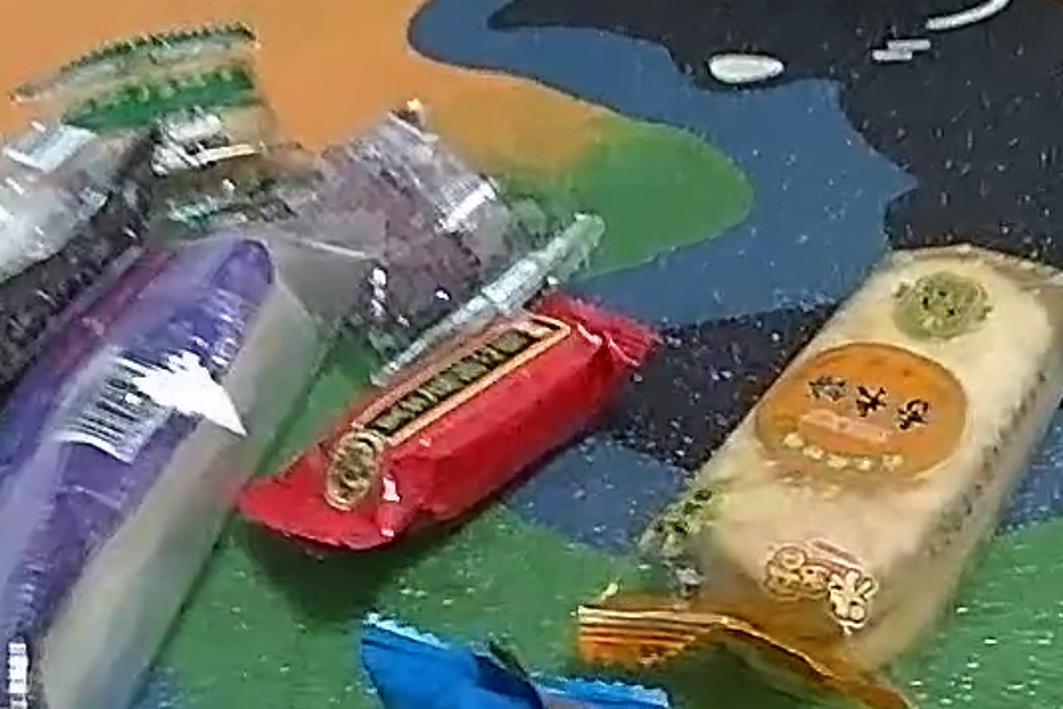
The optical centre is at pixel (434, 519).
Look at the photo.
Give the red pack's coordinates in the camera frame, in meters, with axes x right, y down, z forward.
Answer: [-0.004, 0.000, 0.228]
